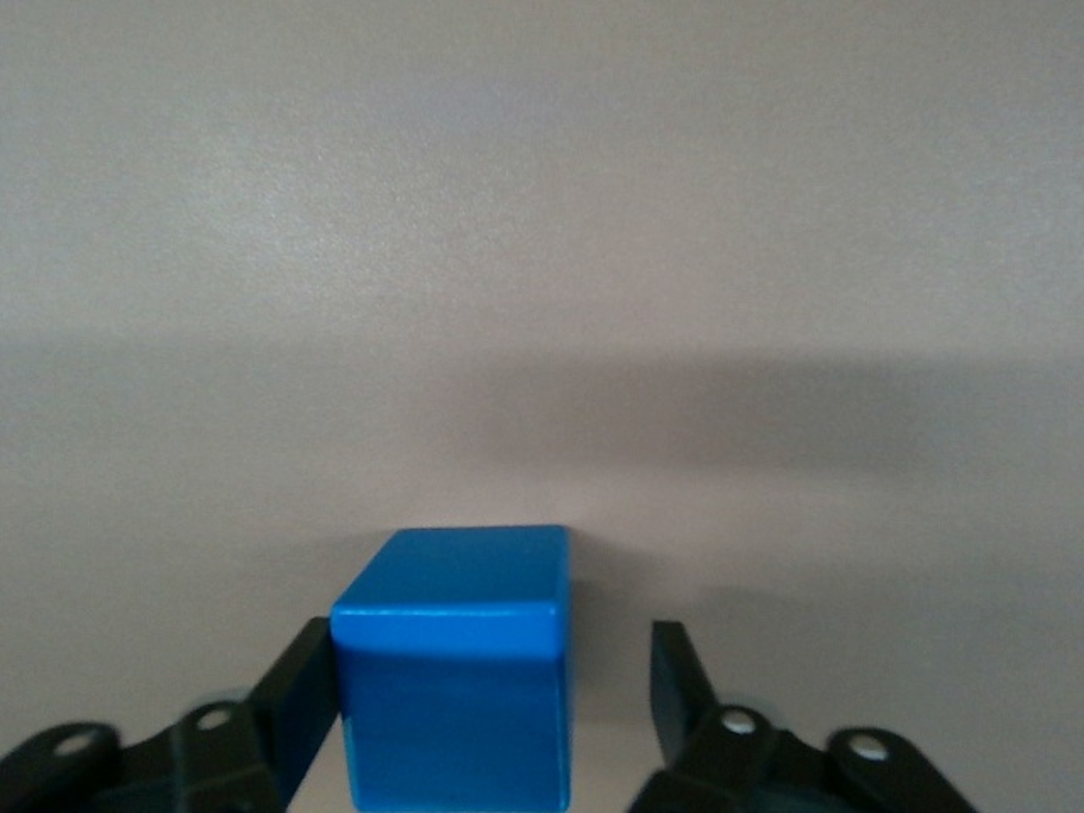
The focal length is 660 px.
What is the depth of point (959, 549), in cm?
17.3
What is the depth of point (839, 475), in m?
0.172
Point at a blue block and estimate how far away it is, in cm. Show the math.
Location: (449, 630)
Edges: (337, 669), (569, 669)
Size in the image = 569 - 337 = 232 px
Physical size: about 4.9 cm
Distance = focal length * physical size / size in the image = 660 * 4.9 / 232 = 13.9 cm
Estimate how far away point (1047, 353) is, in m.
0.164
